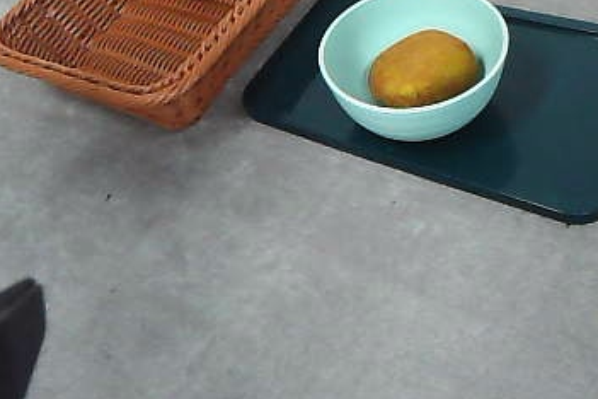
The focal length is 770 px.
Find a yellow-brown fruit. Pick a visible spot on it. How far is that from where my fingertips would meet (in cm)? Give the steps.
Where the fingertips would meet: at (331, 302), depth ≈ 12.3 cm
Yellow-brown fruit: at (423, 69), depth ≈ 48.7 cm
Forward = object depth − fingertip depth = 48.7 − 12.3 = 36.4 cm
Right of the fingertips ≈ 6.1 cm
Down from the fingertips ≈ -6.0 cm
Straight-line distance = √(forward² + right² + down²) = √(36.4² + 6.1² + (-6.0)²) = 37.4 cm
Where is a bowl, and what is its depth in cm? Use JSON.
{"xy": [355, 77], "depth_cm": 51.3}
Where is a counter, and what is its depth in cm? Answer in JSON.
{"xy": [278, 273], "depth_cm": 45.6}
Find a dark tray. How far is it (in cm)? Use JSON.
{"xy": [585, 120], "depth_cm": 48.7}
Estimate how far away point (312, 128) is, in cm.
52.9
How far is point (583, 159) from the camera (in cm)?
46.6
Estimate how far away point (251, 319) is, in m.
0.438
